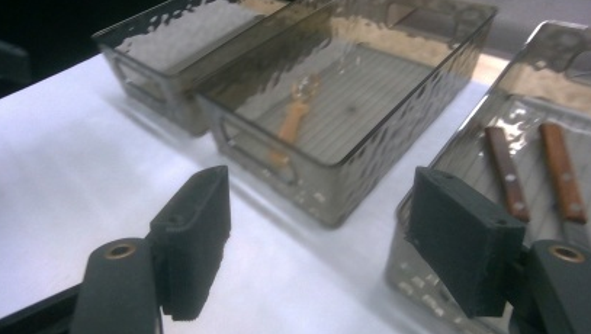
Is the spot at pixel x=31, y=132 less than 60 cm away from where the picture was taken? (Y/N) Y
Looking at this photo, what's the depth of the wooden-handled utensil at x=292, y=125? 31.7 cm
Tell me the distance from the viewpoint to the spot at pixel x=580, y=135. 28.7 cm
